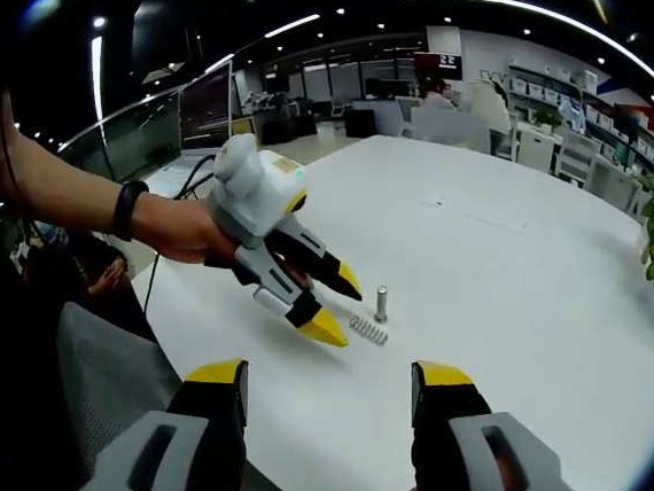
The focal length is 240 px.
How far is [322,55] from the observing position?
4.588 metres

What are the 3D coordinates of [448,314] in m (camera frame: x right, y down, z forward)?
(0.162, 0.090, 0.287)

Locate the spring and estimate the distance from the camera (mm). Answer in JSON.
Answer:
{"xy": [367, 329], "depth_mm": 289}

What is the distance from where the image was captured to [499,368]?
207mm

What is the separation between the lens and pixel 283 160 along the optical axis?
0.618 feet

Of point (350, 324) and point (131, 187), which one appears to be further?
point (350, 324)

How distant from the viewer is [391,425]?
0.189 metres

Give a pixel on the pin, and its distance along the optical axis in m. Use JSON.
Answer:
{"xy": [382, 303], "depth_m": 0.276}

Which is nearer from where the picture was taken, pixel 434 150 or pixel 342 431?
pixel 342 431

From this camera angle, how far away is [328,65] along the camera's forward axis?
470.8cm

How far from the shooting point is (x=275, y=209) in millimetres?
177

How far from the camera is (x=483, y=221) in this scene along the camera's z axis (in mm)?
444

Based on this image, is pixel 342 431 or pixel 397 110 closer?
pixel 342 431

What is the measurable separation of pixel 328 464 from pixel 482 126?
4.794 feet

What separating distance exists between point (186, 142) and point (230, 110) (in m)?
0.293

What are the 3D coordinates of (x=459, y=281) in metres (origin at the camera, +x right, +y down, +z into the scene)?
(0.202, 0.052, 0.329)

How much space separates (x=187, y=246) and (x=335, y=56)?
6353 millimetres

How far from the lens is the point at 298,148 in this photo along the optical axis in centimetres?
416.5

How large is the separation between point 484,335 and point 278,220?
0.282 meters
